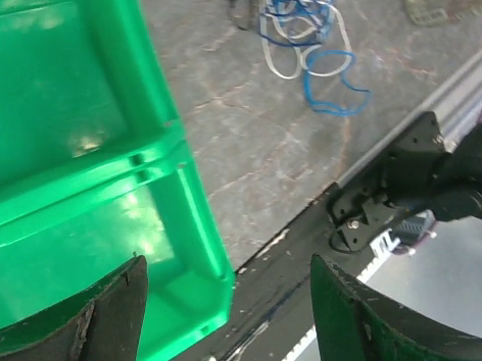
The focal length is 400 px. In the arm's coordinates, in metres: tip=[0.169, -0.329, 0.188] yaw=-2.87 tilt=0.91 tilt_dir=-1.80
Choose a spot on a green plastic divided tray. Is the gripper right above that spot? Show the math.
Green plastic divided tray: at (26, 101)
Spot straight below the gripper: (104, 219)
Gap right in the picture ≈ -0.050 m
Gap up in the picture ≈ 0.082 m
Picture right, in the arm's axes = (cos(yaw), sin(yaw)) = (cos(-2.87), sin(-2.87)) = (-0.963, -0.268)
Picture up, in the arm's axes = (-sin(yaw), cos(yaw)) = (0.268, -0.963)
Move = gap right × picture right + gap up × picture up = -0.050 × (-0.963, -0.268) + 0.082 × (0.268, -0.963) = (0.070, -0.066) m
New position = tip + move = (0.169, -0.329) + (0.070, -0.066) = (0.239, -0.395) m
Distance to move = √(0.070² + (-0.066)²) = 0.096 m
Lined up (within 0.02 m)? 0.096 ≥ 0.02, so no
